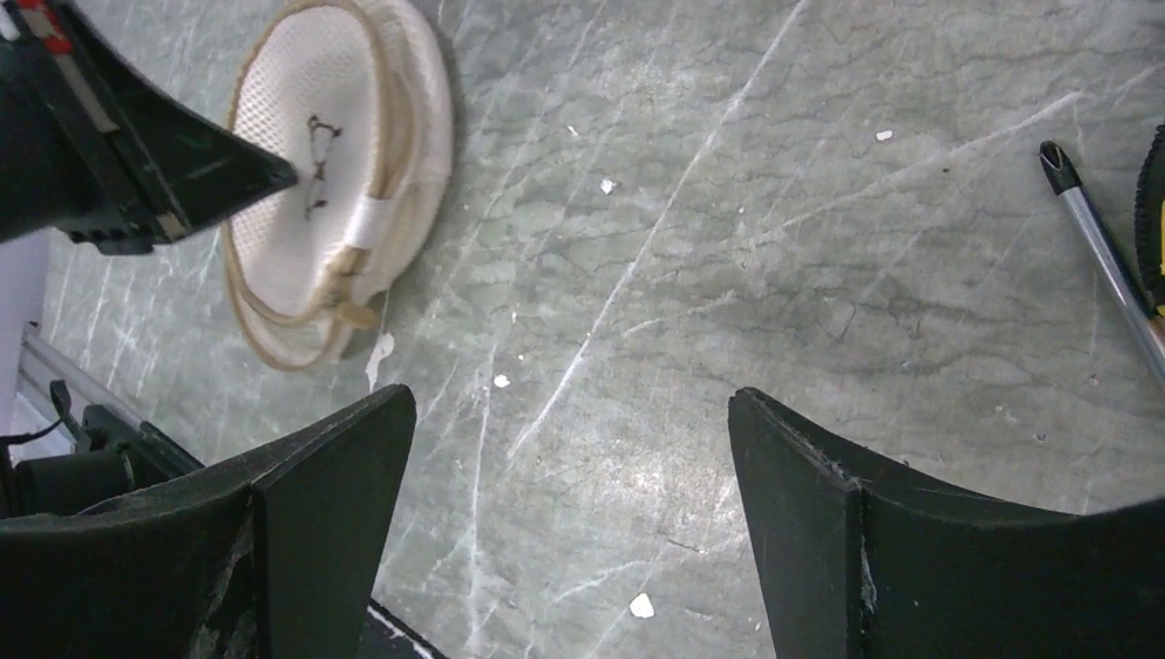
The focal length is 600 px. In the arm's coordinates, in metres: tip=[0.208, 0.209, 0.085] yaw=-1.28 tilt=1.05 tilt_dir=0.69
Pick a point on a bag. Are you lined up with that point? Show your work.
Bag: at (296, 227)
Where the gripper would land if lowered straight down: (697, 389)
Error right in the picture: about -0.217 m
Error up in the picture: about 0.081 m
Picture right, in the arm's axes = (cos(yaw), sin(yaw)) = (cos(-1.28), sin(-1.28)) = (0.287, -0.958)
Picture up, in the arm's axes = (-sin(yaw), cos(yaw)) = (0.958, 0.287)
Move = error right * picture right + error up * picture up = -0.217 * (0.287, -0.958) + 0.081 * (0.958, 0.287) = (0.015, 0.231) m
Goal = tip + move = (0.208, 0.209) + (0.015, 0.231) = (0.223, 0.440) m
Length of the move = sqrt(0.015^2 + 0.231^2) = 0.231 m
Lined up (within 0.02 m)? 0.231 >= 0.02, so no
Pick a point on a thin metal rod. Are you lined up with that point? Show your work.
Thin metal rod: at (1092, 247)
Where the gripper would land if lowered straight down: (697, 389)
Error right in the picture: about 0.111 m
Error up in the picture: about 0.039 m
Picture right, in the arm's axes = (cos(yaw), sin(yaw)) = (cos(-1.28), sin(-1.28)) = (0.287, -0.958)
Picture up, in the arm's axes = (-sin(yaw), cos(yaw)) = (0.958, 0.287)
Move = error right * picture right + error up * picture up = 0.111 * (0.287, -0.958) + 0.039 * (0.958, 0.287) = (0.069, -0.095) m
Goal = tip + move = (0.208, 0.209) + (0.069, -0.095) = (0.277, 0.114) m
Length of the move = sqrt(0.069^2 + (-0.095)^2) = 0.117 m
Lined up (within 0.02 m)? 0.117 >= 0.02, so no
